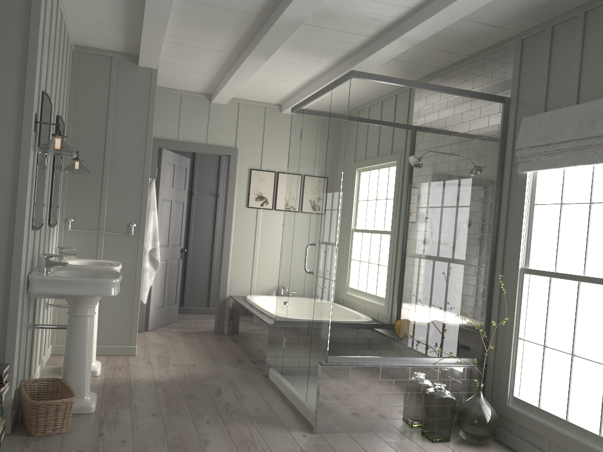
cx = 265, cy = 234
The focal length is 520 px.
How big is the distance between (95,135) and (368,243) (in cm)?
274

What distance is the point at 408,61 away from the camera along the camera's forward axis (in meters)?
4.35

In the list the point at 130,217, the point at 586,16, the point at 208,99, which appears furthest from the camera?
the point at 208,99

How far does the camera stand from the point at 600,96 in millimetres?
2954

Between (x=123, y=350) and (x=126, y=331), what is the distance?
180 mm

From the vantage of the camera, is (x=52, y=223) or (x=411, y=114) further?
(x=52, y=223)

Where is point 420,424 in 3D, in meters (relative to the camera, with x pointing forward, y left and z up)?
(3.55, -1.06, -1.29)

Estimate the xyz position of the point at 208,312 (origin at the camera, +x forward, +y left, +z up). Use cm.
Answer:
(739, 81, -112)

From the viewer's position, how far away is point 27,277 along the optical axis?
3.15m

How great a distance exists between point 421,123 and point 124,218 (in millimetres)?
2759

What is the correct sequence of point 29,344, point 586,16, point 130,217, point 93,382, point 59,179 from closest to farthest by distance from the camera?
point 586,16
point 29,344
point 93,382
point 59,179
point 130,217

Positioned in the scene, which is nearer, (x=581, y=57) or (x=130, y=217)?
(x=581, y=57)

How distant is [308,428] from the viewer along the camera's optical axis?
11.3ft

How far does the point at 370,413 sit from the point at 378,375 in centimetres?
25

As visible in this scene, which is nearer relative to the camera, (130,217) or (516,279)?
(516,279)

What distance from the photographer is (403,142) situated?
11.4 feet

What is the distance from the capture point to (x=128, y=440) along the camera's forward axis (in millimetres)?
3026

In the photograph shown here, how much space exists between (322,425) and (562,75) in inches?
105

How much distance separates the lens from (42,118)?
3.22 m

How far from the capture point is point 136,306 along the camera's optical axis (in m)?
4.87

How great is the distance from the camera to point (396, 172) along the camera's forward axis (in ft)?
11.4

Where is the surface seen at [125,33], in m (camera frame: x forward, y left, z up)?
(4.23, 1.13, 1.63)

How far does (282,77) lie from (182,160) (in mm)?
1923
